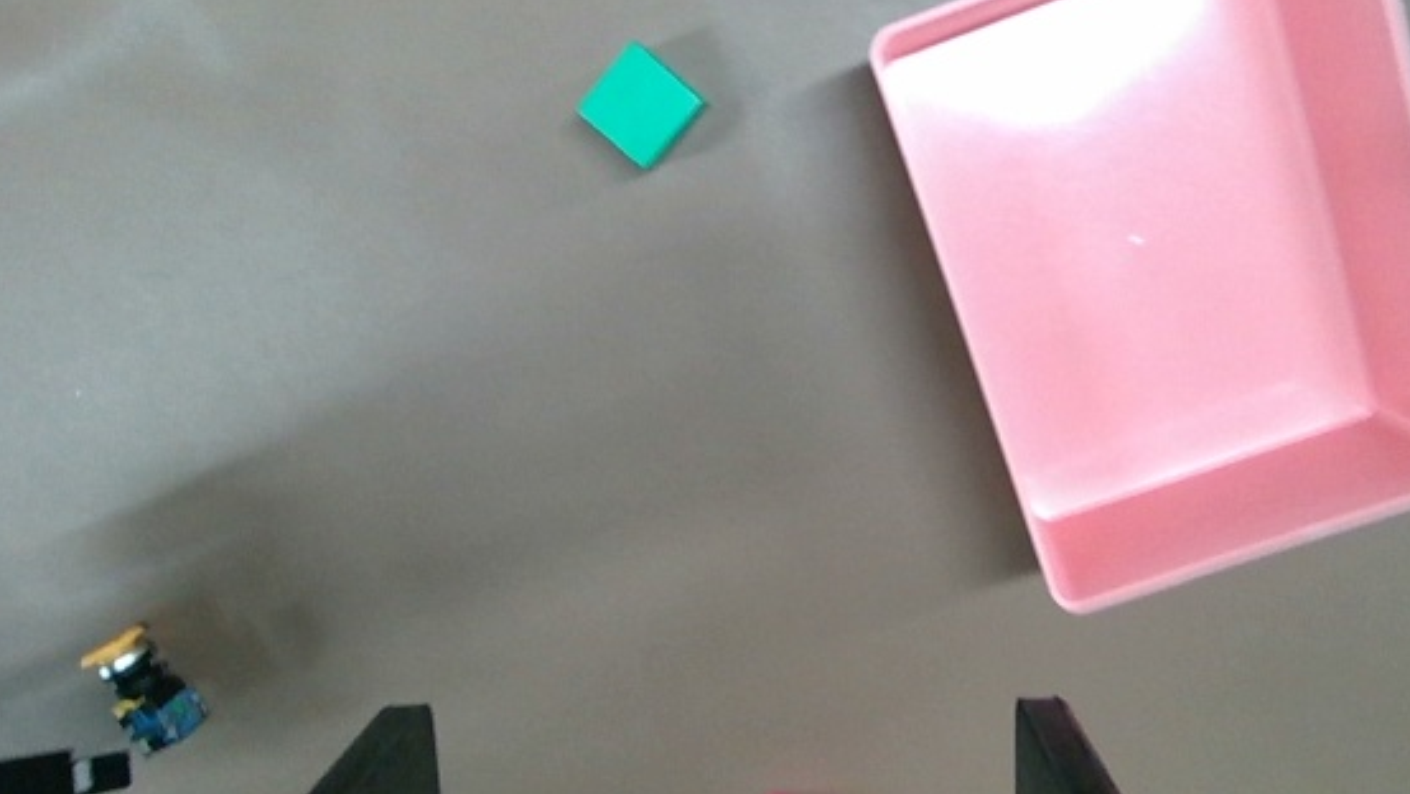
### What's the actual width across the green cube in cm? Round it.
5 cm.

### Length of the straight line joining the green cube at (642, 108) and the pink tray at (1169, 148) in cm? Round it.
30 cm.

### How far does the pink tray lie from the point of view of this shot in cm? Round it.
57 cm.

